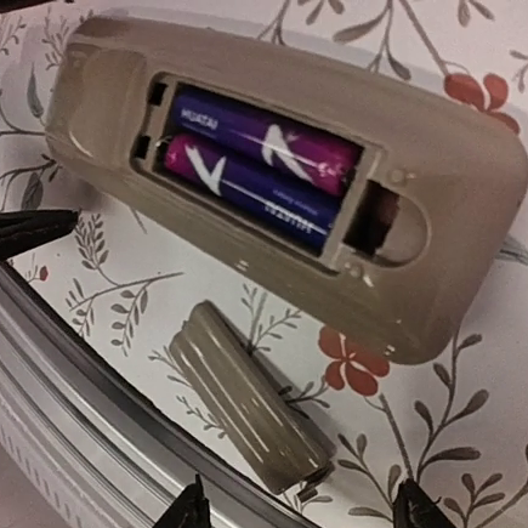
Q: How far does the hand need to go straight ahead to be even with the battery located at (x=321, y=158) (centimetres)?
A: 1.1 cm.
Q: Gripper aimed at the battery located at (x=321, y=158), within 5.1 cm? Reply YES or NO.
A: NO.
